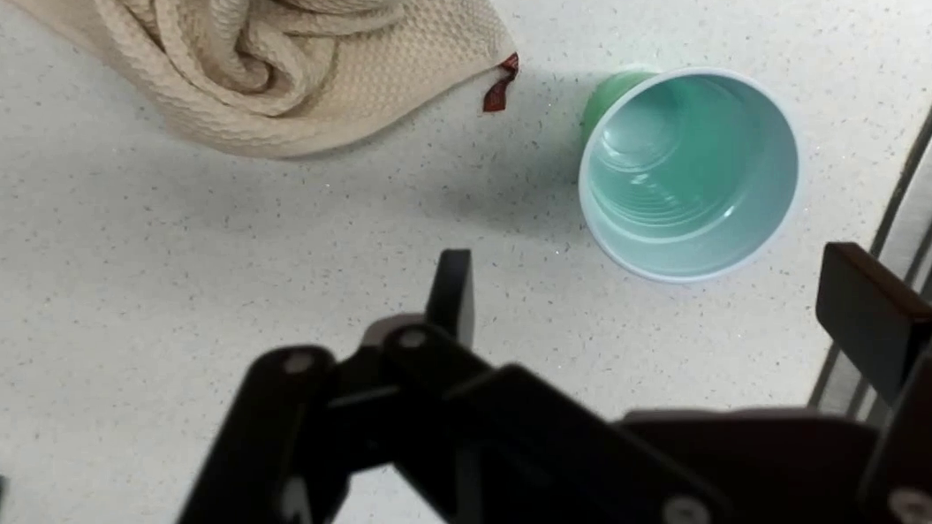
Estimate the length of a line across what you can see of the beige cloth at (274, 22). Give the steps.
True size ≈ 23.8 cm
Edges: (46, 22), (501, 22)
Size in pixels = 501 − 46 = 455 px
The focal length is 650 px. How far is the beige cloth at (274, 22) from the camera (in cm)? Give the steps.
Distance = focal length × true size ÷ size in pixels = 650 × 23.8 ÷ 455 = 34.0 cm
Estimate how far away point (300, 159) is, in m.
0.380
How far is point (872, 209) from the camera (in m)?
0.405
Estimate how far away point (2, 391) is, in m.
0.418
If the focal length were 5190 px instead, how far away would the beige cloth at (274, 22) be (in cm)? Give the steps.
Distance = focal length × true size ÷ size in pixels = 5190 × 23.8 ÷ 455 = 271.5 cm
